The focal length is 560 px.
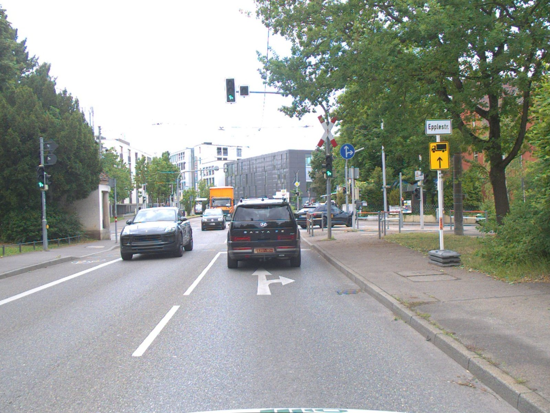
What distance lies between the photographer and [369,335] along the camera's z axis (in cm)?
671

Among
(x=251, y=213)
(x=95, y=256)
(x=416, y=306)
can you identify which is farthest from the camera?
(x=95, y=256)

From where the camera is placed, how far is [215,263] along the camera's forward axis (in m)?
15.5

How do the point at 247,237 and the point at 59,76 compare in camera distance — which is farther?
the point at 59,76

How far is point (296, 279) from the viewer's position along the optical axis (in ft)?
39.1

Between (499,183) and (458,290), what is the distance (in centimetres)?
992

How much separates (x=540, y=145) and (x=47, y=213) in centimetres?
2292

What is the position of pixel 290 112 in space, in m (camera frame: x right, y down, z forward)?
(0.59, -3.26, 20.23)

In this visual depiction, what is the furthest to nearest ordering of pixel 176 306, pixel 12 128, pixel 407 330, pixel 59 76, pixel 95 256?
pixel 59 76 > pixel 12 128 > pixel 95 256 > pixel 176 306 > pixel 407 330

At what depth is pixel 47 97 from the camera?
87.2 ft

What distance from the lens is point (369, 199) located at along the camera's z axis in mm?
50475

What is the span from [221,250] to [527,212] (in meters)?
11.6

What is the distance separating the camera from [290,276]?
12.5 metres

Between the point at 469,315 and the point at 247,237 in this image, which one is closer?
the point at 469,315

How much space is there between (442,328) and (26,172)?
22.3m

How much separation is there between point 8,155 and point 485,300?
2246 cm

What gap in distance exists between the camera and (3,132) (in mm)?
23851

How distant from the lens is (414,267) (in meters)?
12.0

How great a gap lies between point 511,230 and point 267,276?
5204 mm

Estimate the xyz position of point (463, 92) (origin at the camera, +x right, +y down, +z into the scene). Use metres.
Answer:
(5.30, -3.06, 15.61)

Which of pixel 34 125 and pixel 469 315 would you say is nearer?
pixel 469 315

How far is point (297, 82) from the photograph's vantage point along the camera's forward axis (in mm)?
21330

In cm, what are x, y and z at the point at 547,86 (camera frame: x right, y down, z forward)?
(435, -183, 885)
